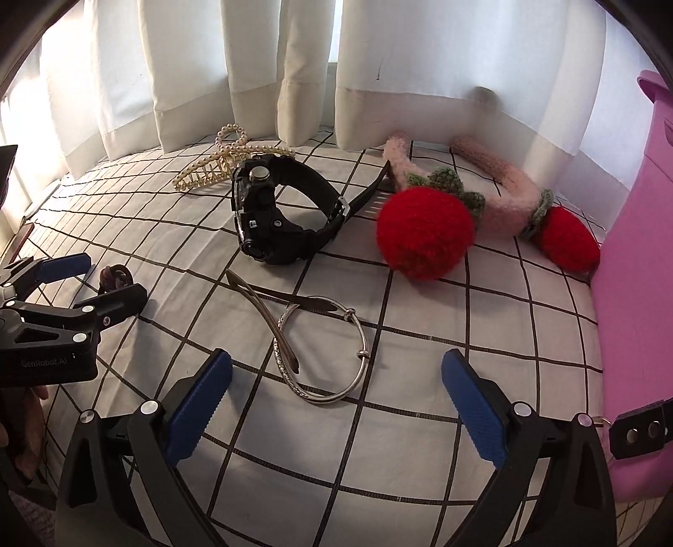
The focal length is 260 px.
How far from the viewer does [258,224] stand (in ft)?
0.38

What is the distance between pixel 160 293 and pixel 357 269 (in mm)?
122

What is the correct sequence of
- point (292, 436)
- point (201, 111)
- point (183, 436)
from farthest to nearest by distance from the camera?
point (201, 111), point (292, 436), point (183, 436)

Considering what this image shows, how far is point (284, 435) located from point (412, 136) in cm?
27.5

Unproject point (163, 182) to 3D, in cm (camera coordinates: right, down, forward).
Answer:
(-18.6, -11.0, 21.4)

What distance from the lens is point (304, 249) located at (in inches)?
5.31

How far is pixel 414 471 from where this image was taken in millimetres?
83

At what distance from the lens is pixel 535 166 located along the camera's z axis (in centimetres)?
17.0

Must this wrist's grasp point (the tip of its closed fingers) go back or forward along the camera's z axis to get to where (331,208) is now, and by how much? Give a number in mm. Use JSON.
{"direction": "forward", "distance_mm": 23}

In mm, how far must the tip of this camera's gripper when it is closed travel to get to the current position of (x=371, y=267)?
52

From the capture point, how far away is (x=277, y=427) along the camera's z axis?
3.73 inches

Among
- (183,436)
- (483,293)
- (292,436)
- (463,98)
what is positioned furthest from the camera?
(463,98)

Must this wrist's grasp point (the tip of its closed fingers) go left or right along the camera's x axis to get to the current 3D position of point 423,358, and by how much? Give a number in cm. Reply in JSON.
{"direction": "right", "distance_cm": 3.9}

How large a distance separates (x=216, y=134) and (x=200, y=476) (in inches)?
14.96

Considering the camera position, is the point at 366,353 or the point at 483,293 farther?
the point at 483,293

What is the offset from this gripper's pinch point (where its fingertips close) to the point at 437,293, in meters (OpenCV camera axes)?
(0.054, -0.032, 0.005)

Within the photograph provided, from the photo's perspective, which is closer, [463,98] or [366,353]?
[366,353]

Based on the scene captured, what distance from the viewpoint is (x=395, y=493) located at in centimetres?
7.7

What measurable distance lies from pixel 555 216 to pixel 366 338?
17.1 cm

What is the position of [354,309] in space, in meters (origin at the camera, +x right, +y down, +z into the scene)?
(0.009, 0.012, 0.129)

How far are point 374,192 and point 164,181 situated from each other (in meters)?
0.22

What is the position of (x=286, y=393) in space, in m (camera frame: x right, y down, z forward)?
(-0.022, 0.047, 0.104)

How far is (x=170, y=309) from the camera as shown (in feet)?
0.41

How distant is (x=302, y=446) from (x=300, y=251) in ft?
0.31

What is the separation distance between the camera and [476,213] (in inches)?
5.54

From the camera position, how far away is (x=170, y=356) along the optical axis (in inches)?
4.32

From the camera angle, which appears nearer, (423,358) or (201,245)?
(423,358)
